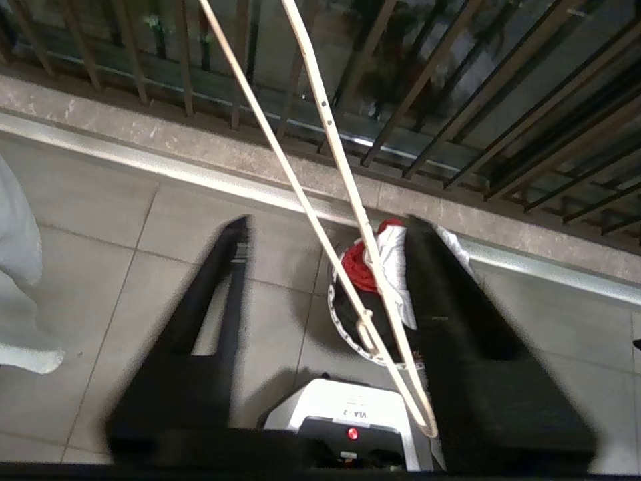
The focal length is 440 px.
Q: Please report the distance between the lens and the surface at [288, 295]. (in metres)
A: approx. 1.43m
Q: Please report the distance between the lens and the surface at [284, 119]. (in metres)
A: approx. 1.13m
Q: Please report the distance between the lens and the surface at [593, 383]. (in metres)
A: approx. 1.57m
Q: Please report the distance between the lens and the surface at [355, 365]. (in metres)
A: approx. 1.41m
Q: Please report the distance between the lens and the surface at [609, 353]. (in metres)
A: approx. 1.62m
Q: Please report the distance between the lens and the surface at [83, 304]. (in metres)
A: approx. 1.28m
Q: Give the depth of the surface at [427, 194] relative to the camera. (in metres)
A: approx. 1.31m
